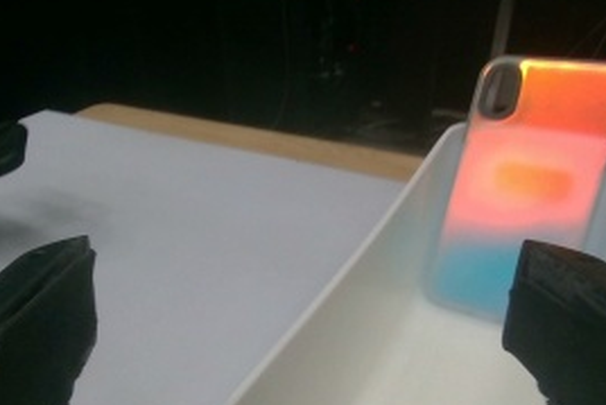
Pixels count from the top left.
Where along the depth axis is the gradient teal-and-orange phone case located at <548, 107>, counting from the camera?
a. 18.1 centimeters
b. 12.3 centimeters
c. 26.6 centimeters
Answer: c.
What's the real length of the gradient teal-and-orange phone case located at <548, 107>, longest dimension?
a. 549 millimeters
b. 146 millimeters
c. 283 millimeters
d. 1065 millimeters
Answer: b.
